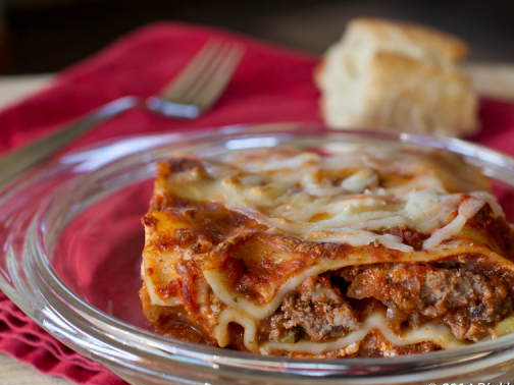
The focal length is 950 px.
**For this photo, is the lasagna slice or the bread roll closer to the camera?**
The lasagna slice

